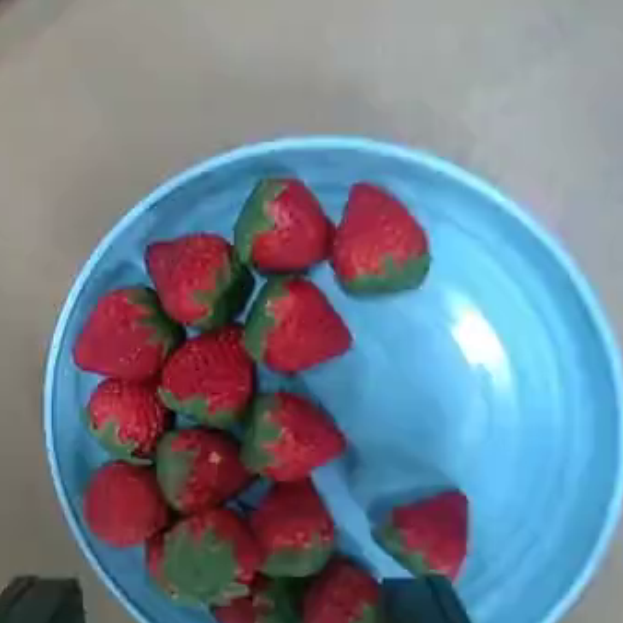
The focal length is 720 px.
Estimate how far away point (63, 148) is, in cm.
26.2
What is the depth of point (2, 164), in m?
0.268
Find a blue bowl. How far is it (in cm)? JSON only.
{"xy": [524, 402], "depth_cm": 24.4}
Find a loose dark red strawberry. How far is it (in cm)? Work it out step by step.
Pixel: (426, 531)
Edge pixels: (376, 535), (469, 535)
Apparent size = 469 − 376 = 93 px
Physical size ≈ 3.1 cm
Distance = focal length × physical size ÷ apparent size = 720 × 3.1 ÷ 93 = 24.0 cm
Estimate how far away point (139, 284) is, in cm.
25.4
